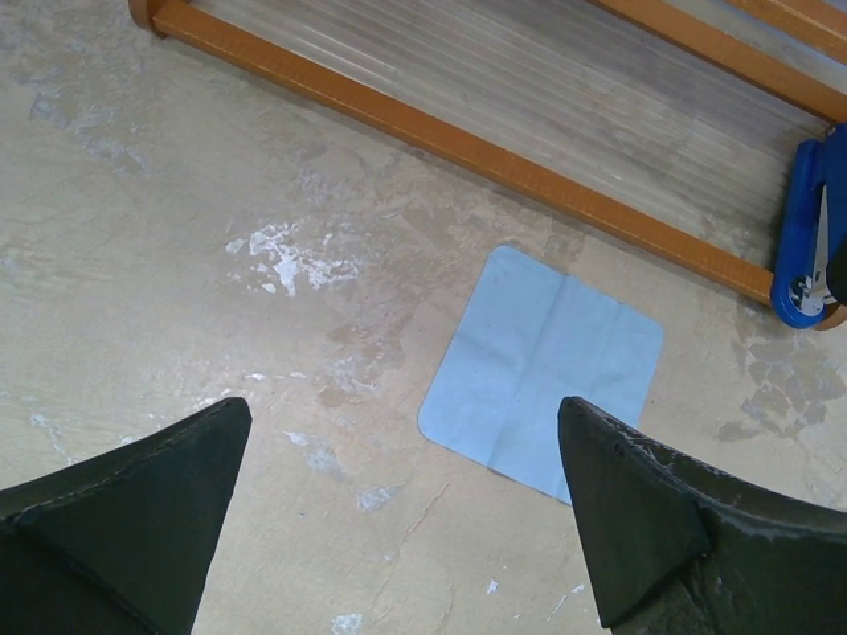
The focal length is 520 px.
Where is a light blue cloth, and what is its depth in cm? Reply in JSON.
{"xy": [539, 340], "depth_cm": 33.3}
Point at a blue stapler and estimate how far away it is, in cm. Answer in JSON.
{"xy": [810, 274], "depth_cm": 34.3}
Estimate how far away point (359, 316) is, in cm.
31.3
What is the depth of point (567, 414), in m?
0.138
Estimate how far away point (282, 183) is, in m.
0.319
